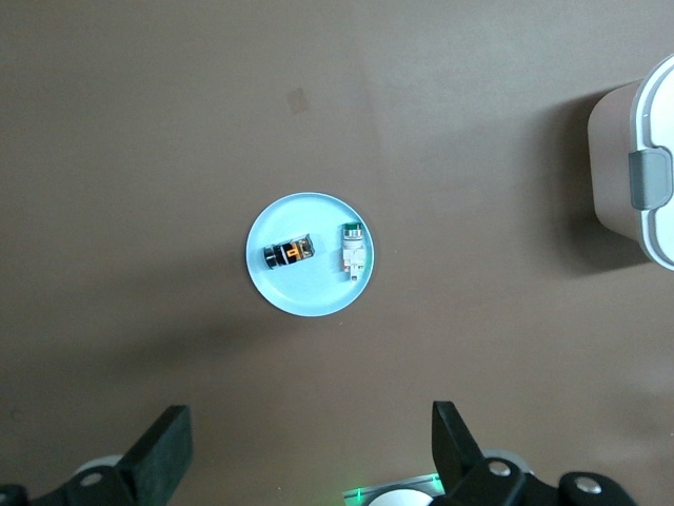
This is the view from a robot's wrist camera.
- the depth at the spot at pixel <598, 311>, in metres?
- It's roughly 0.63 metres from the lens.
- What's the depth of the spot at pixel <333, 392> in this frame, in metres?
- The camera is 0.67 metres from the spot at pixel <333, 392>.
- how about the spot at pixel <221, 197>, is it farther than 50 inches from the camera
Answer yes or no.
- No.
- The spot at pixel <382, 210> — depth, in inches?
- The spot at pixel <382, 210> sits about 23 inches away.
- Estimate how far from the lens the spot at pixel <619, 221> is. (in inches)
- I'd say 20 inches.
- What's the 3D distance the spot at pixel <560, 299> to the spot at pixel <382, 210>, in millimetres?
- My estimate is 309 millimetres.
